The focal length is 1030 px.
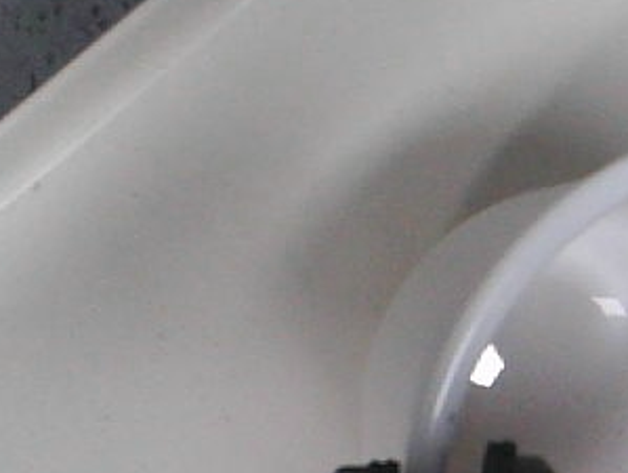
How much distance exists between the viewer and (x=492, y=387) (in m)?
0.190

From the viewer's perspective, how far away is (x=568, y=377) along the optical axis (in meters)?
0.188

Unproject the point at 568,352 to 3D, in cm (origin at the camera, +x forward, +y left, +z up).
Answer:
(18.8, -4.7, -2.2)

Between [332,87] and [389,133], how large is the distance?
0.015m

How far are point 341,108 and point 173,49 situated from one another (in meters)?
0.036

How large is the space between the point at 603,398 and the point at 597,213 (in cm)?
8.4

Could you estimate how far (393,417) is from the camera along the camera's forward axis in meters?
0.199

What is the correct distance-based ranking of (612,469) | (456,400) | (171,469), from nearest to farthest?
(456,400) < (612,469) < (171,469)

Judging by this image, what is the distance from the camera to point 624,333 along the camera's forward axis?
0.610 feet

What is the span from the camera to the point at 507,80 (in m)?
0.213

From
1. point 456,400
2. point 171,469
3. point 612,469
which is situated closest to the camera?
point 456,400

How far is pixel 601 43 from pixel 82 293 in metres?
0.119

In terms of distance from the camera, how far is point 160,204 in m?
0.217

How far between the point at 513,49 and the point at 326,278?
0.061 m

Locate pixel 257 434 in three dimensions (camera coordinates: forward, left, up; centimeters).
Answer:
(21.2, 1.2, -4.0)

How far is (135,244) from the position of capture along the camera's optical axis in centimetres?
21.7

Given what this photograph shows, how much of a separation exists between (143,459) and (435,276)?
0.070m

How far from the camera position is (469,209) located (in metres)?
0.212

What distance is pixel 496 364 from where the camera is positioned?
0.623ft

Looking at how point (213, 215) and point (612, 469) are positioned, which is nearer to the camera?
point (612, 469)

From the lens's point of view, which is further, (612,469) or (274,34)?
(274,34)

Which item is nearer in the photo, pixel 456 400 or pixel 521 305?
pixel 456 400

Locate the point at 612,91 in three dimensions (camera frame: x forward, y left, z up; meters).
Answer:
(0.211, -0.062, 0.030)
